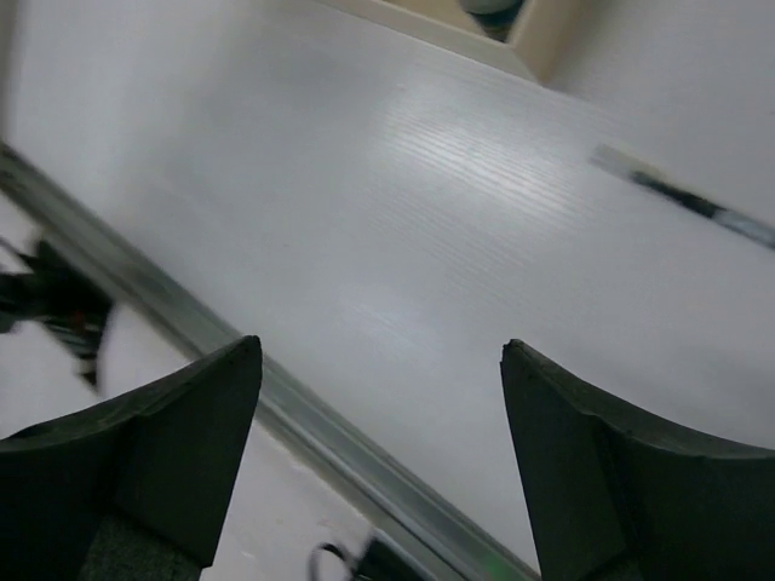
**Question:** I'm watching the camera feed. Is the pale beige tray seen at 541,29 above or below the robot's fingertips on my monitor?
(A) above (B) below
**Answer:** (A)

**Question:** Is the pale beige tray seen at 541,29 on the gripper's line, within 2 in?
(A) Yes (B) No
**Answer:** (B)

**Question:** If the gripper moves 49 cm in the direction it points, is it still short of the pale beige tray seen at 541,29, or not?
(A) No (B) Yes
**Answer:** (A)

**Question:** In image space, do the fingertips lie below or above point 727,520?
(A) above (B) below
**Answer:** (A)

